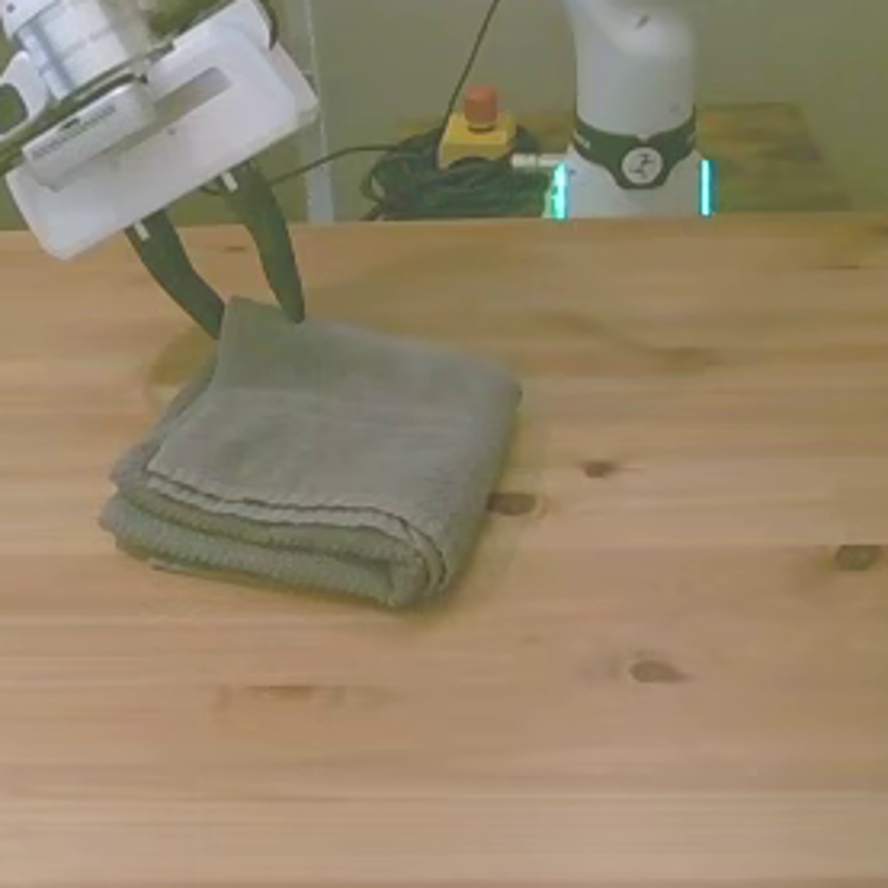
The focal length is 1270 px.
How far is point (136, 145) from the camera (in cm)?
74.7
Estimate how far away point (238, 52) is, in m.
0.710
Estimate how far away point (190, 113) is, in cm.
73.1
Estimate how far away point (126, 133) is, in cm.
74.8
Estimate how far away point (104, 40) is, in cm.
71.0
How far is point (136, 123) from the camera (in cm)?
74.5
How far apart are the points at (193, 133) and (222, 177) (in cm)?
3.1
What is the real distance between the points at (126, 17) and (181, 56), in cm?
3.7
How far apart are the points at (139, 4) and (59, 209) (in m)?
0.138
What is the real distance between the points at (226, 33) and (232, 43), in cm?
0.6
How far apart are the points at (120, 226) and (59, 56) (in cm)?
11.4
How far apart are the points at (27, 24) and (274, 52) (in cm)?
14.4
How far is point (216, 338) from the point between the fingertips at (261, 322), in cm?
3.0
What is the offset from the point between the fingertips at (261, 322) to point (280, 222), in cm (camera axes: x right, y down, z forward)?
1.5, -6.0, -2.2
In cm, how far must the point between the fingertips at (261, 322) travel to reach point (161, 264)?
7.0
